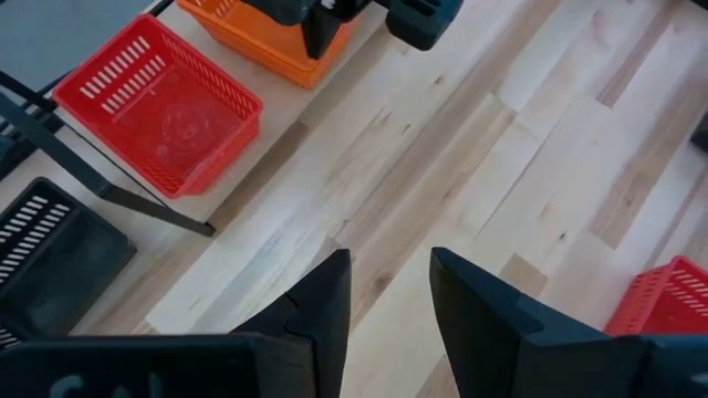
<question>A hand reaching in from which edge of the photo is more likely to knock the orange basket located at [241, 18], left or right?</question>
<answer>left</answer>
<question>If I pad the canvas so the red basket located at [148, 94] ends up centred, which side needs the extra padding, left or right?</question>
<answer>left</answer>
